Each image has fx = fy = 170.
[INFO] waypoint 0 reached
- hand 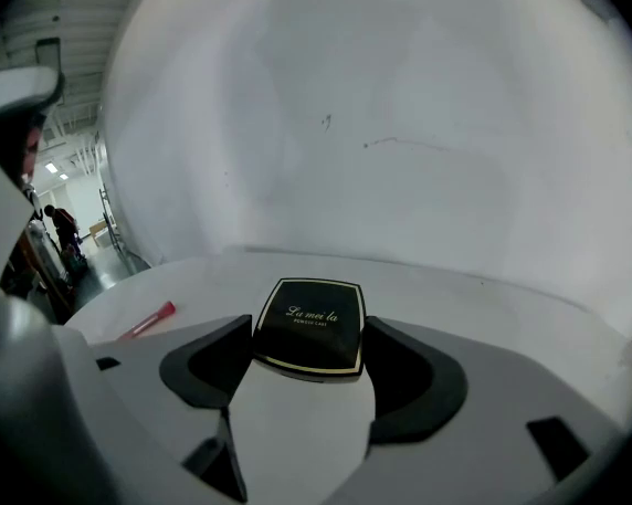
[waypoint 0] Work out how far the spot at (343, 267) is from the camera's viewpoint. Roughly 26.8 cm.
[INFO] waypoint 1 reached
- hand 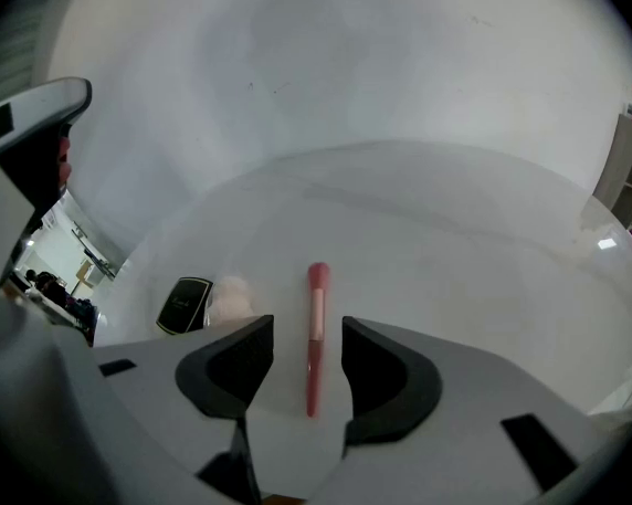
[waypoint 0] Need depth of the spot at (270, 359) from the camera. That's 9.4 cm.
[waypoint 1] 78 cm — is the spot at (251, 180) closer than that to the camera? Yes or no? yes
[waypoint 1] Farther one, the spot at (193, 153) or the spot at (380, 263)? I think the spot at (193, 153).
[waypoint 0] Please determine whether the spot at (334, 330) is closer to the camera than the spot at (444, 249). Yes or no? yes
